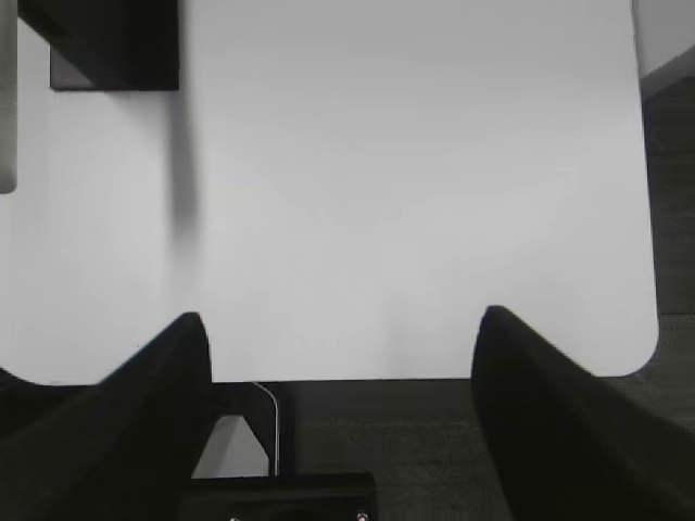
Question: Tell me the distance from the camera to point x=613, y=347. Answer in cm. No need to be exact.
Answer: around 37 centimetres

Question: How far back from the lens is point x=487, y=386 in cm? No need to be exact.
Answer: around 11 centimetres

Question: From point x=502, y=49, how far is point x=340, y=132 in cm? No need to be exact.
Answer: around 13 centimetres

Question: How much distance lies between point x=613, y=347 and point x=274, y=239, point to point in cm? No need to be exact.
Answer: around 24 centimetres

Question: What's the distance from my viewpoint to point x=428, y=107 in cm? No need to be exact.
Answer: around 38 centimetres

Question: Estimate the distance between the camera and point x=502, y=49. Answer in cm. No need to be exact.
Answer: around 39 centimetres

Question: Find the distance between point x=281, y=20 and the camera. Answer in cm. No need to be exact.
Answer: around 38 centimetres

Question: What's the camera's distance to point x=340, y=132 in cm? No need to be exact.
Answer: around 37 centimetres

